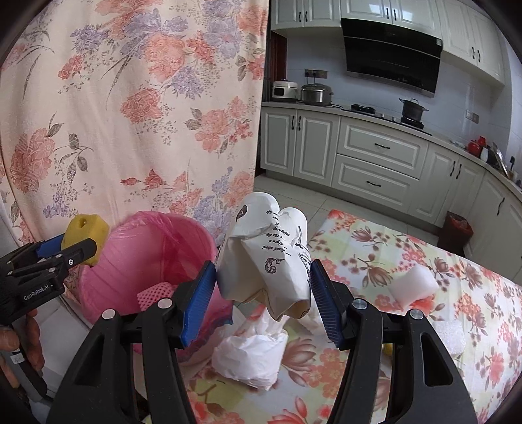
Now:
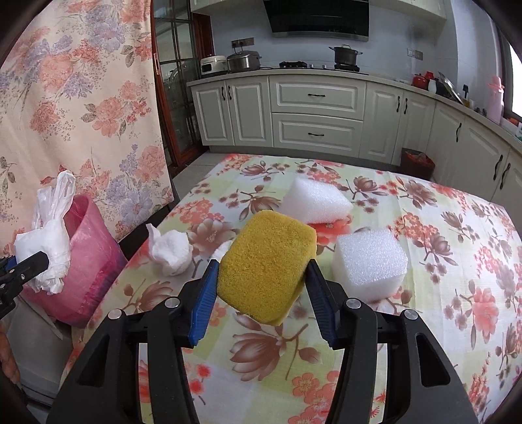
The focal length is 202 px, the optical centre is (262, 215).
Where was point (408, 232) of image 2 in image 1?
[464, 309]
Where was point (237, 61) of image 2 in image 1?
[311, 93]
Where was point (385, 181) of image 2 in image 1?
[453, 264]
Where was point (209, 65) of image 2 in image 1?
[282, 90]
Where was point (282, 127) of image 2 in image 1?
[343, 169]
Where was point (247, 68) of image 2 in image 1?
[320, 102]
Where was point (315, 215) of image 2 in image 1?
[422, 295]
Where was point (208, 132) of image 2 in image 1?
[269, 156]
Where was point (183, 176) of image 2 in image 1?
hidden
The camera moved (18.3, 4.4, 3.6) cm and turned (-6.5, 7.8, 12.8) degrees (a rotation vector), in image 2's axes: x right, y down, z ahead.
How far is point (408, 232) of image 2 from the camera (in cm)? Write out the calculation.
In image 1: (464, 309)
Lens distortion: too large to triangulate
Estimated depth ≈ 24.0 cm
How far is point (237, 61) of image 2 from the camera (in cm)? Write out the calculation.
In image 1: (311, 93)
Lens distortion: too large to triangulate
Estimated depth ≈ 135.4 cm
